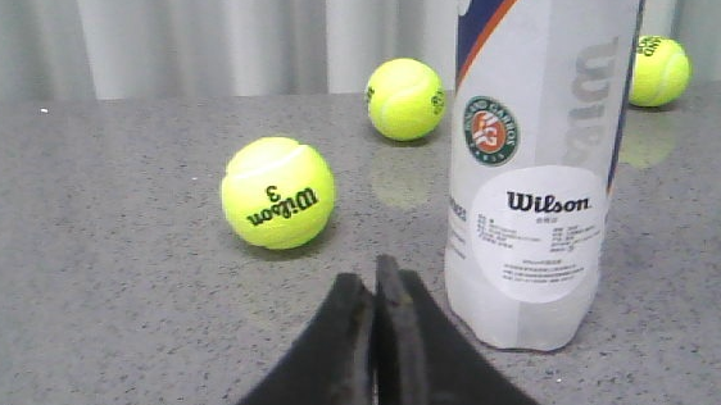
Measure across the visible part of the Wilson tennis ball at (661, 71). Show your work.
Physical size ≈ 6.1 cm
Endpoints: (656, 106), (667, 39)
Size in the image = √((667 − 656)² + (106 − 39)²) = 68 px
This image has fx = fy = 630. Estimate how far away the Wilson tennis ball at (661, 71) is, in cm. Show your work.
Distance from the camera = focal length × physical size / size in the image = 630 × 6.1 / 68 = 56.5 cm
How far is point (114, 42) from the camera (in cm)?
60.3
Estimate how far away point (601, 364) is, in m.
0.300
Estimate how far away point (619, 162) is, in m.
0.498
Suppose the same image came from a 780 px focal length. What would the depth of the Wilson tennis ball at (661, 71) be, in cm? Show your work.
Distance from the camera = focal length × physical size / size in the image = 780 × 6.1 / 68 = 70.0 cm
